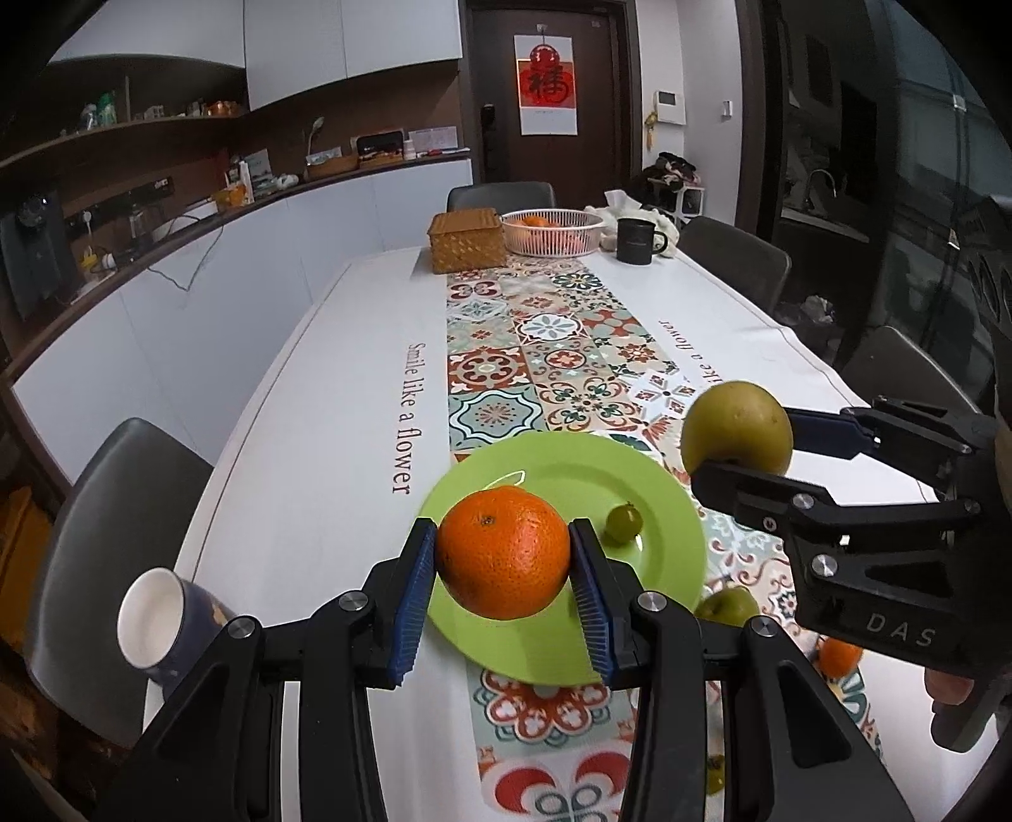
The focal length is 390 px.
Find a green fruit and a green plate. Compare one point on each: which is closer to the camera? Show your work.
Green fruit: at (623, 526), depth ≈ 26.9 cm
Green plate: at (585, 475), depth ≈ 32.9 cm
Comparison: 26.9 < 32.9
Closer to the camera: green fruit
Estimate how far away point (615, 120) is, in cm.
168.4
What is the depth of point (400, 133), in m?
1.477
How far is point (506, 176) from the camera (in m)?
1.904
